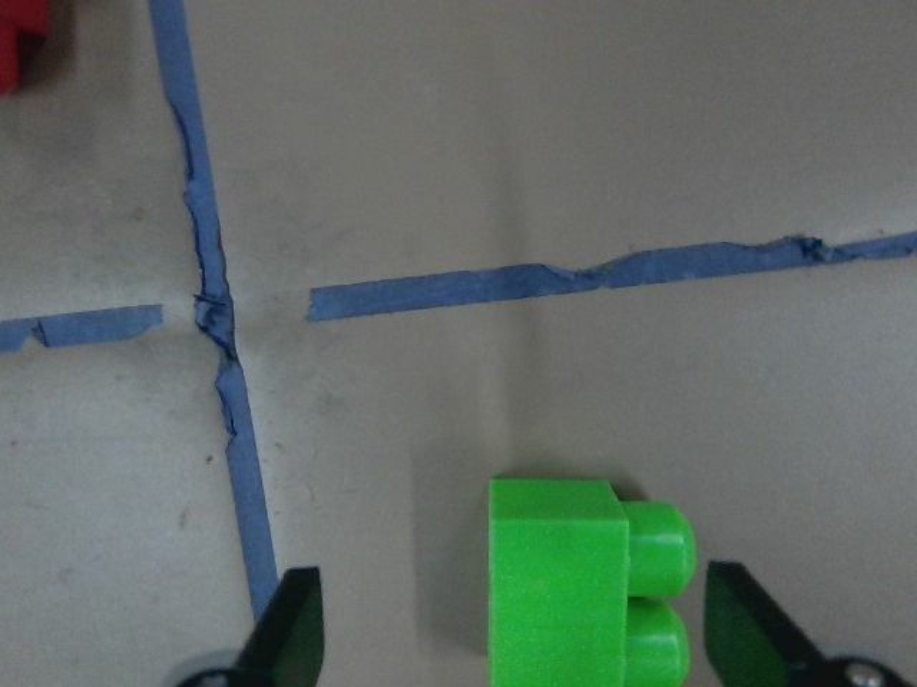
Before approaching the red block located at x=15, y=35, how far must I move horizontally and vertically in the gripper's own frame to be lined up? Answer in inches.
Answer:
Left by 5.3 in and up by 5.5 in.
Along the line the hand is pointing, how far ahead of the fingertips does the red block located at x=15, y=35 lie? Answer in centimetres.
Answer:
3.7 cm.
